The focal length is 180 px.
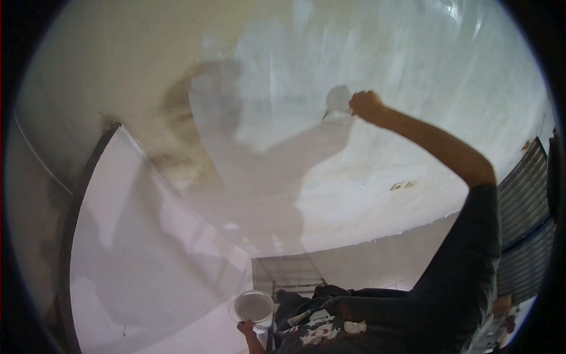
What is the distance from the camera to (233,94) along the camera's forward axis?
442 millimetres

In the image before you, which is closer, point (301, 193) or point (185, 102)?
point (185, 102)

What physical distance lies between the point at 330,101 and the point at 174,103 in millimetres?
458

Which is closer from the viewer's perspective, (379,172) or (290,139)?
(290,139)

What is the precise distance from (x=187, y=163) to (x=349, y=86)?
62.8 cm

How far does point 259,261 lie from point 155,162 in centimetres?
183.6

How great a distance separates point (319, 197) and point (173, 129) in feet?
2.550

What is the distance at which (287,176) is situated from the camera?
77.7cm

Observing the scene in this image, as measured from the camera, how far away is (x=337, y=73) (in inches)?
16.12

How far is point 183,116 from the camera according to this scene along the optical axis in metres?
0.468

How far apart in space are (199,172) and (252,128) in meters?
0.309

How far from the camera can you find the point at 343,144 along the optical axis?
2.062 ft

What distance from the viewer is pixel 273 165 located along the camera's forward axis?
0.709 m

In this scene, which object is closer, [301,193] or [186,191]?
[186,191]

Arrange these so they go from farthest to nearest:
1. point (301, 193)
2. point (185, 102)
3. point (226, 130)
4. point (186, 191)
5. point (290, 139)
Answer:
1. point (301, 193)
2. point (186, 191)
3. point (290, 139)
4. point (226, 130)
5. point (185, 102)

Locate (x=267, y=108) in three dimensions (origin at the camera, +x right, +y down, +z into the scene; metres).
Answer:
(-0.045, -0.206, 0.493)

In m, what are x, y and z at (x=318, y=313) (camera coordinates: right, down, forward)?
(0.092, 0.345, 0.371)

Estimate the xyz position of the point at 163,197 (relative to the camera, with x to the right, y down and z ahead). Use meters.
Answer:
(-0.490, 0.072, 0.624)

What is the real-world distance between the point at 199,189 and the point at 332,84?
68.1cm

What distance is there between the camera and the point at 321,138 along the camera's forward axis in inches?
23.83

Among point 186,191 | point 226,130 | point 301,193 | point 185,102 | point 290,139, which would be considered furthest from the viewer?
point 301,193

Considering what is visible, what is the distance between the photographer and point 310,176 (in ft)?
2.616

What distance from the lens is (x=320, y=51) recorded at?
0.358m
